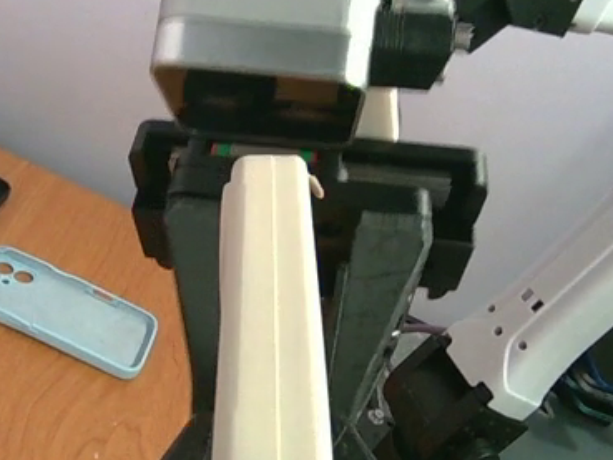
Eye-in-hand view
Seen from the camera, the surface at (298, 296) lies at a depth of 7.9 centimetres.
The photo places the surface at (532, 133) at a depth of 70.5 centimetres.
From the surface at (532, 133) to the surface at (475, 313) it is 31.5 centimetres.
Measured from the camera, the farther of the surface at (475, 313) and the surface at (115, 108) is the surface at (115, 108).
In camera coordinates, the surface at (422, 319) has a depth of 81.8 centimetres.
Along the camera's viewing axis, the surface at (462, 314) is 80.9 centimetres out.
